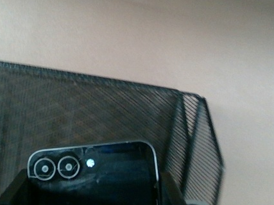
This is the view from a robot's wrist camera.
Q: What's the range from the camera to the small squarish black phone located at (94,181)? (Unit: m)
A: 0.139 m
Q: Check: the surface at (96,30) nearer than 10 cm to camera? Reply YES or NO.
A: NO
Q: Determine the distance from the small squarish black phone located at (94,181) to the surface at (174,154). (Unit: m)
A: 0.182 m
